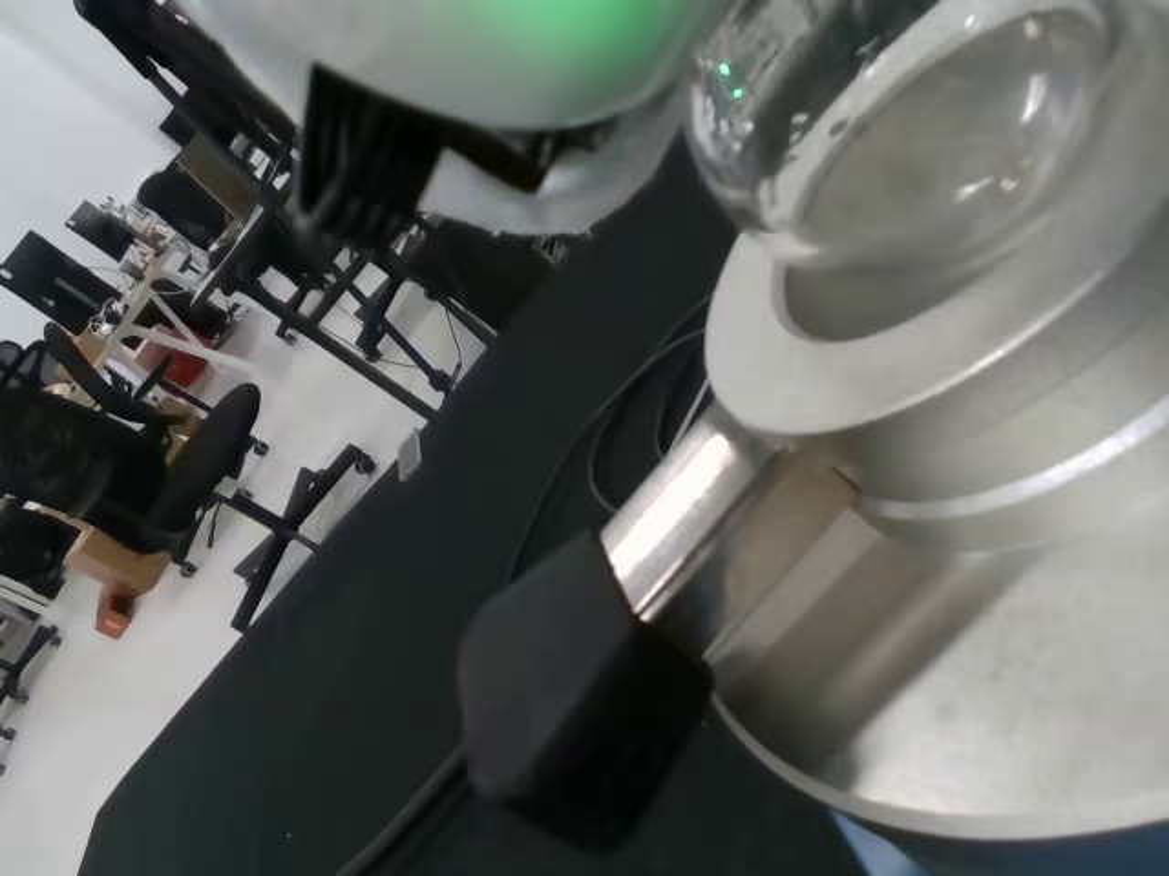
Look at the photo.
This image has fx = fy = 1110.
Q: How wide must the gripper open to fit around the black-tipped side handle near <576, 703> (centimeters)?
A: Something like 3cm.
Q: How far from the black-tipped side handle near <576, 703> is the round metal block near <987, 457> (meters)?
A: Roughly 0.06m in a straight line.
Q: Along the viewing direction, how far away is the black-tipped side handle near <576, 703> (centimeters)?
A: 14cm, roughly.
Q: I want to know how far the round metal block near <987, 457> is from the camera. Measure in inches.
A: It's 5in away.
